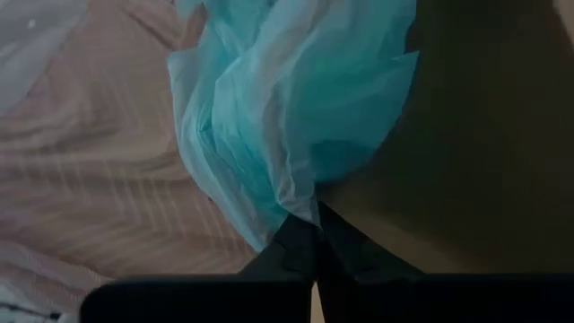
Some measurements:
Does the spot at pixel (160, 201) sit beyond the 200 centimeters mark from the camera? (Y/N) -> N.
How far is the spot at pixel (139, 169) from where the picture was taken? Roughly is fine. -> Somewhere near 104 centimeters.
What's the distance from my viewpoint to the spot at pixel (193, 267)? Roughly is fine. -> 102 centimeters or so.
Compute the norm of the vector from the spot at pixel (90, 64) to the spot at pixel (56, 113). Roughly is fine. -> About 24 centimeters, straight-line.
What's farther from the viewpoint: the spot at pixel (357, 245) or the spot at pixel (90, 64)? -> I'd go with the spot at pixel (90, 64).
